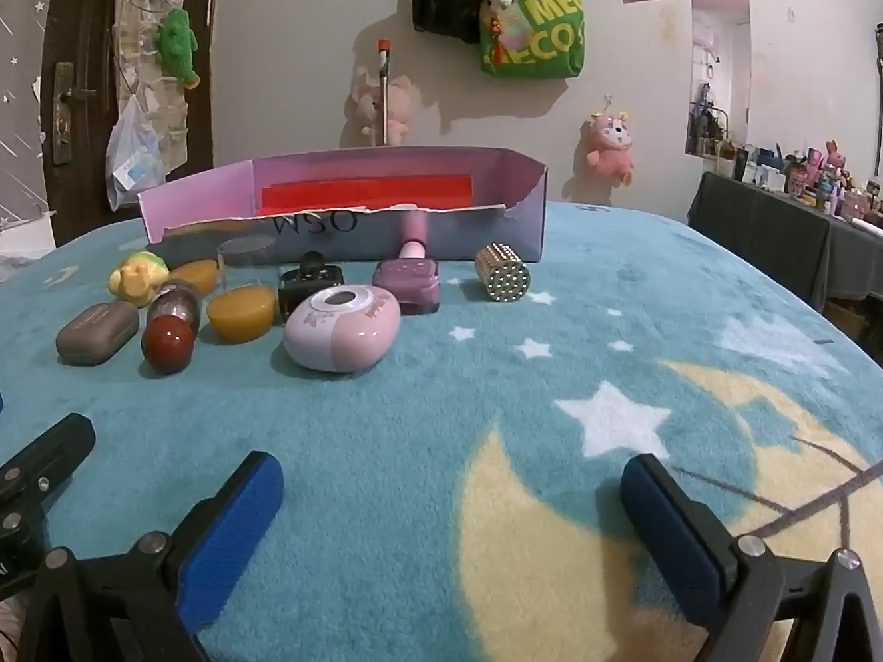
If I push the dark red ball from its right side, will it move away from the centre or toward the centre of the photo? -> away from the centre
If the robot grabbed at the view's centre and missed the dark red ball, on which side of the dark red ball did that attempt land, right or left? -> right
